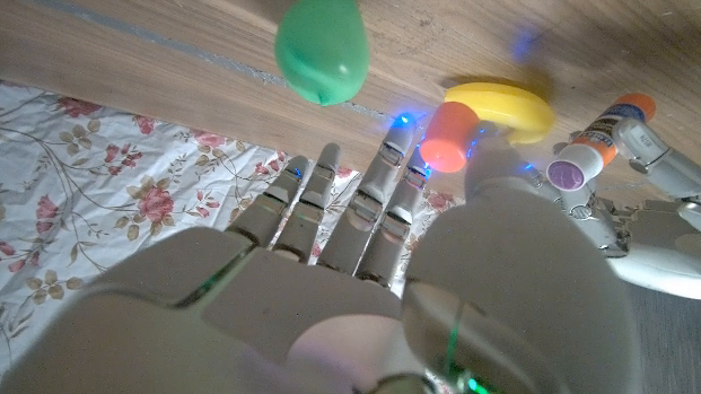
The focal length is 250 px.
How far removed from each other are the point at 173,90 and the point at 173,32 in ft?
0.442

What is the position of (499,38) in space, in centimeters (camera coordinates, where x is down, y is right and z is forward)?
(-12.6, 13.0, 22.0)

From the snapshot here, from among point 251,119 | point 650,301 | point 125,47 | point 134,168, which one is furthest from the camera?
point 650,301

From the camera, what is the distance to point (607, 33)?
201mm

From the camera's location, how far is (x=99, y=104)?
0.456 meters

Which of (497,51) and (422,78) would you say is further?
(422,78)

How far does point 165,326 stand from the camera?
51mm

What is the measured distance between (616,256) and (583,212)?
0.143ft

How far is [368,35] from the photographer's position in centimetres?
23.7

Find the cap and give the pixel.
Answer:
[449, 136]

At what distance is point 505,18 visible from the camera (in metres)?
0.202

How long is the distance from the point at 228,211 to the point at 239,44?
0.333 metres

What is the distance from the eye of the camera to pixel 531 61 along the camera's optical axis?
0.238m

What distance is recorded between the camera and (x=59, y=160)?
1.465 ft

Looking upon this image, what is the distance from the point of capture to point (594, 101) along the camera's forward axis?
0.905 ft

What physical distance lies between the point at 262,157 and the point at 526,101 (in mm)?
477

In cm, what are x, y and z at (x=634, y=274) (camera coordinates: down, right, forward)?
(6.0, 23.7, 20.2)

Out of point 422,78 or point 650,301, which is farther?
point 650,301
